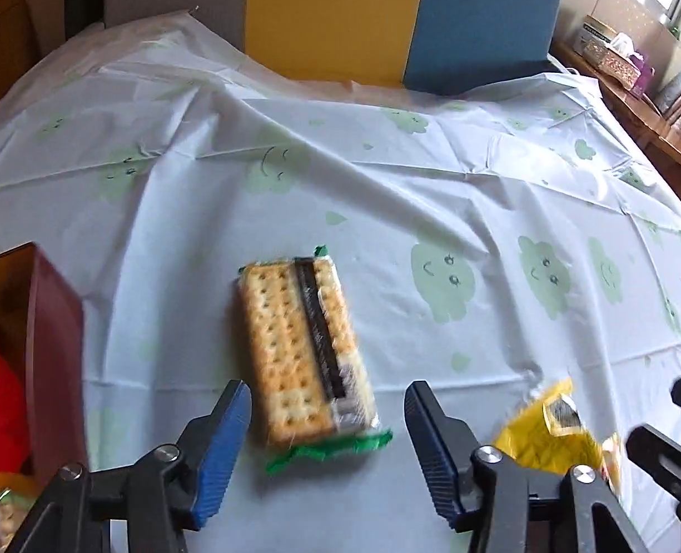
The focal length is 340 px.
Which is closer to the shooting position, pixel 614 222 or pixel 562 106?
pixel 614 222

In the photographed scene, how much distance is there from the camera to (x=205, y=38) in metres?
0.49

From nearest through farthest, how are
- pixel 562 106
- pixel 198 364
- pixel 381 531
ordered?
pixel 381 531 < pixel 198 364 < pixel 562 106

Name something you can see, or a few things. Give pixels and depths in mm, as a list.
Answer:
- tablecloth [446, 197]: 243 mm
- cracker pack [307, 347]: 150 mm
- yellow packet [552, 442]: 132 mm

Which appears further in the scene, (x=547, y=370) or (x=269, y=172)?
(x=269, y=172)

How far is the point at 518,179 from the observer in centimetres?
27.1

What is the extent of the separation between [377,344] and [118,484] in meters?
0.14

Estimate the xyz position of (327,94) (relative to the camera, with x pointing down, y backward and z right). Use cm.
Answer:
(-37.8, -63.7, -2.4)

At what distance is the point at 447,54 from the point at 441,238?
0.69 m

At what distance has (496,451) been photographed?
0.07m

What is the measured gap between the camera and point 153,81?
0.30 metres

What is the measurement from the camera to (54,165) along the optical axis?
0.707 feet

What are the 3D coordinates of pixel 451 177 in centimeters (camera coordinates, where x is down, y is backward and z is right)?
(-8.0, -25.7, 8.9)

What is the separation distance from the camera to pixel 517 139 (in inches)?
12.74

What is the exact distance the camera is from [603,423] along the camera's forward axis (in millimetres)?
170

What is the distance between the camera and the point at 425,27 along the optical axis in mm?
612

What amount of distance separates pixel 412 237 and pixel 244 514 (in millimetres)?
187

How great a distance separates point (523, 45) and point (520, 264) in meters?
0.77
